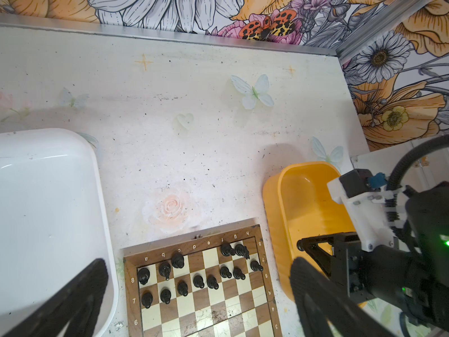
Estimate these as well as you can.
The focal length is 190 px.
**Question:** tell me up or down in the wrist image to point at the chessboard located at (185, 298)
Tell me briefly.
**Answer:** Go down.

**Question:** quick check: the yellow tray located at (303, 212) left or right of the tool tip
Tell me briefly.
**Answer:** I'm going with right.

**Question:** How far must the jaws travel forward to reach the level of the yellow tray located at (303, 212)? Tell me briefly.
**Answer:** Estimated 253 millimeters.

**Question:** For alignment with the chessboard located at (185, 298), would you move the gripper left or right? Tell me briefly.
**Answer:** The answer is left.

**Question:** By how much should the gripper move forward to bring its tips level with the chessboard located at (185, 298)? Tell me briefly.
**Answer:** About 110 millimeters.

